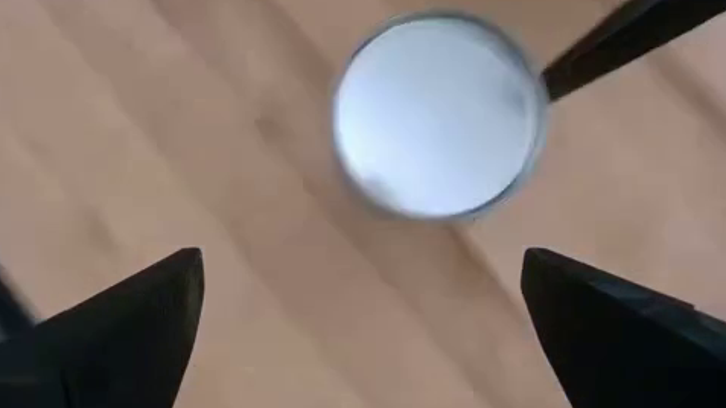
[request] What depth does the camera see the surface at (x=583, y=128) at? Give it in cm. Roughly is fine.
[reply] 25cm
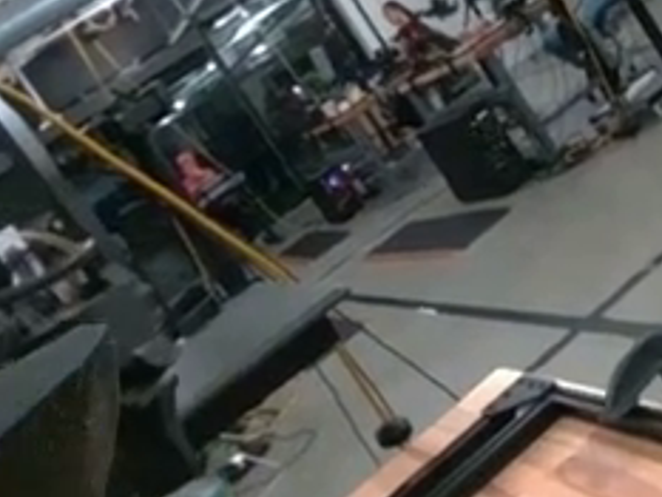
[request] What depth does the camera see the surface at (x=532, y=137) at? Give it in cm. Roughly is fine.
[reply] 493cm
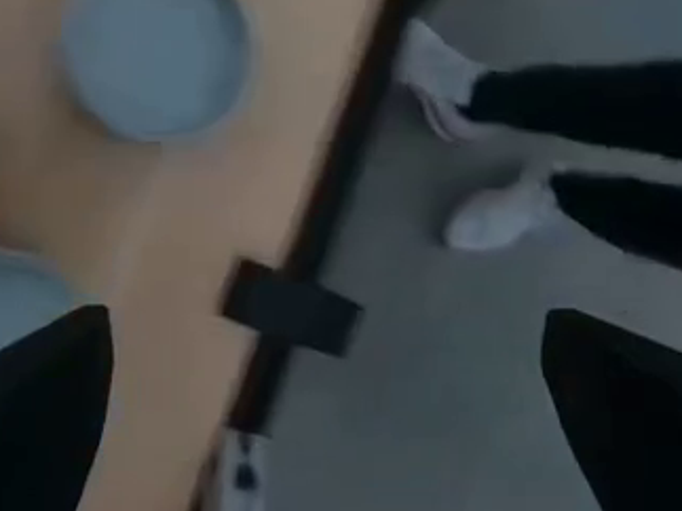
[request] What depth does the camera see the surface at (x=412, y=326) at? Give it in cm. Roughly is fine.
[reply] 134cm
